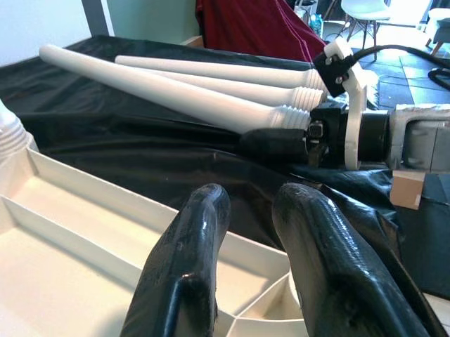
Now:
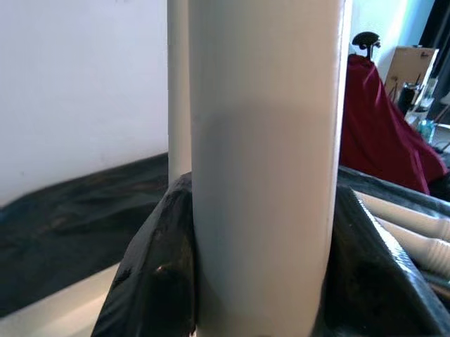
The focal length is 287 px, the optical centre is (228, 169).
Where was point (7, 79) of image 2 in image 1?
out of view
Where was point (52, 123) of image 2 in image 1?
out of view
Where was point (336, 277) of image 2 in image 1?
on the gripper
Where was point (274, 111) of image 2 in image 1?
out of view
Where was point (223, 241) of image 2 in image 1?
moved
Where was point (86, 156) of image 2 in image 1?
out of view
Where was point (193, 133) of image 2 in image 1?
moved
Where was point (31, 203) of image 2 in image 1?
out of view
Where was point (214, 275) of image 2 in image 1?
moved
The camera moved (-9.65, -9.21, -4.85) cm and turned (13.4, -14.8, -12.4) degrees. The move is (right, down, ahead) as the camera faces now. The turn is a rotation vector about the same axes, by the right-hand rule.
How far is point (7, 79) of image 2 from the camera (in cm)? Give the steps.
Same point in image 1: out of view, so can't triangulate
Estimated depth ≈ 40.1 cm
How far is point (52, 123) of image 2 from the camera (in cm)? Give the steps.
Same point in image 1: out of view, so can't triangulate
Estimated depth ≈ 45.5 cm
